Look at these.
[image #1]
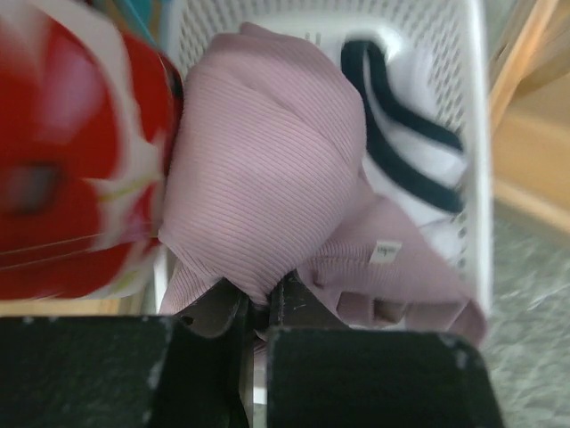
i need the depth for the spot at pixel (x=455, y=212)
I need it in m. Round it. 0.25
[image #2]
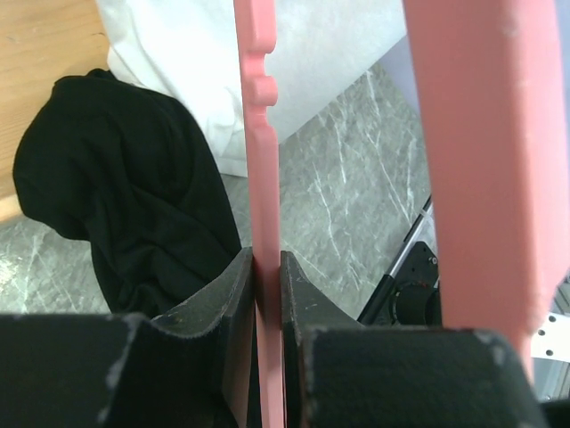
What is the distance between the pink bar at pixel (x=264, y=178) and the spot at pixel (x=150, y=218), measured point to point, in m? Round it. 0.23
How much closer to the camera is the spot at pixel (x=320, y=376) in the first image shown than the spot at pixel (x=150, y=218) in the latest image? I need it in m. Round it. 0.28
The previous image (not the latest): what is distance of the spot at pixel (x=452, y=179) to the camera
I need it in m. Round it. 0.25
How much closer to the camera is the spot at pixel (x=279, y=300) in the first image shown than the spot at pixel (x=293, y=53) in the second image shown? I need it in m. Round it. 0.17
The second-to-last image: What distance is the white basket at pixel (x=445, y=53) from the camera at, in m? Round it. 0.28
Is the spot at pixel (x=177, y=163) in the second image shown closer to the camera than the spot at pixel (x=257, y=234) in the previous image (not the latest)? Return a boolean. False
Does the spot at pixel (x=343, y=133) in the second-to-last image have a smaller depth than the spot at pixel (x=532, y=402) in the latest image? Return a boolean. False
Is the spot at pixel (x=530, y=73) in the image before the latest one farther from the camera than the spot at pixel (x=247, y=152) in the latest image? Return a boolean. True
